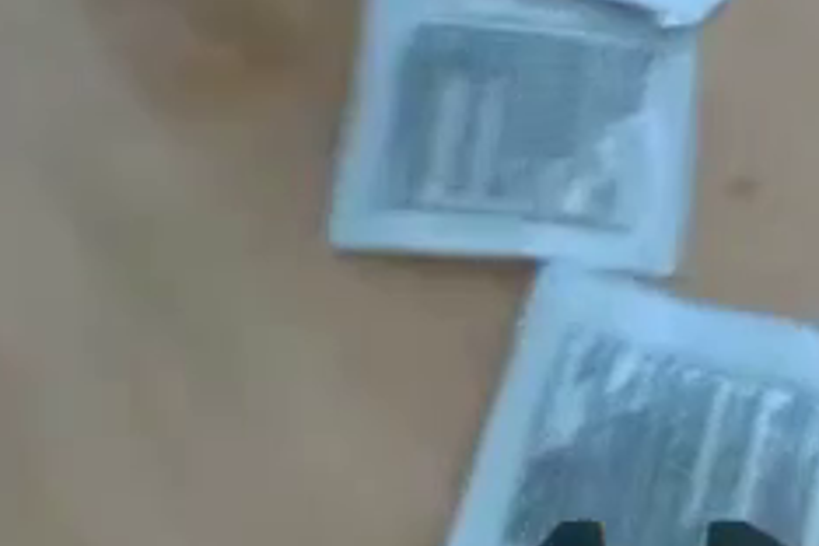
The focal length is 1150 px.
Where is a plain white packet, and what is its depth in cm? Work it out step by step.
Pixel: (519, 110)
Edge pixels: (349, 110), (691, 138)
Span in pixels = √((691 − 349)² + (138 − 110)²) = 343 px
Actual span ≈ 5.6 cm
Depth = focal length × actual span / span in pixels = 1150 × 5.6 / 343 = 18.8 cm
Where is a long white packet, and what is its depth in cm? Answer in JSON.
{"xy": [673, 400], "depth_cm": 16.9}
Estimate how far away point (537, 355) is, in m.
0.173
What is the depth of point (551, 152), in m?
0.185
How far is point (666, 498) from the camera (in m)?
0.164
